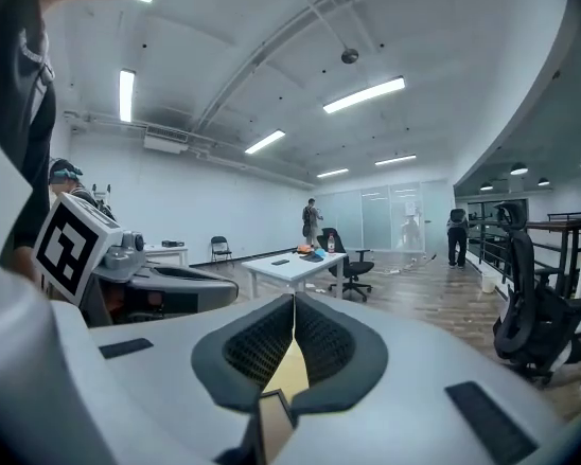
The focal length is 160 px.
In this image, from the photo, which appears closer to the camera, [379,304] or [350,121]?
[379,304]

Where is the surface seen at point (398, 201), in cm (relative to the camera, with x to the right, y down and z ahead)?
(369.4, -99.4, 480.1)

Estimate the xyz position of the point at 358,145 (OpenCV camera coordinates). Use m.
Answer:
(2.346, -2.945, 4.741)

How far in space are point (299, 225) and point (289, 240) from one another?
849 millimetres

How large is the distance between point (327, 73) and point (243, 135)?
9.463 feet

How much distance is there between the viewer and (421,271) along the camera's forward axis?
9.213 feet

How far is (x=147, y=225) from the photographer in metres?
3.036

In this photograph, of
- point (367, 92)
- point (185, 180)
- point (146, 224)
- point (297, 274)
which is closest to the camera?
point (297, 274)

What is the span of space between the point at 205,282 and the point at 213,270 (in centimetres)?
411.0

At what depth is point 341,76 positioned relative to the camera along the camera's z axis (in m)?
2.011

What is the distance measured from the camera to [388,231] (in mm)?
5057

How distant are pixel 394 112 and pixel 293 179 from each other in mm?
3879

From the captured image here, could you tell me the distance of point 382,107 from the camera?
8.901 feet

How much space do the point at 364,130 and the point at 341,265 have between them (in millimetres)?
4171

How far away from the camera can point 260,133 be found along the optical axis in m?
4.054

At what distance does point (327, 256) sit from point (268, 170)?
4346mm

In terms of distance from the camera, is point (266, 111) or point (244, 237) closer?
point (266, 111)

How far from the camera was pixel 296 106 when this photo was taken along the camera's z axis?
2.917 m

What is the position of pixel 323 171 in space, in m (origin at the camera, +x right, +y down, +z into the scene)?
(1.406, -2.578, 6.346)

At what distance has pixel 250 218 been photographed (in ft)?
16.578

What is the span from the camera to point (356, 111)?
9.816 feet

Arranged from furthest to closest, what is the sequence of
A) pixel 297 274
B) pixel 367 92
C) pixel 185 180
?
pixel 185 180 > pixel 367 92 > pixel 297 274

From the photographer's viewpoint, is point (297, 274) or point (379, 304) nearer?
point (297, 274)
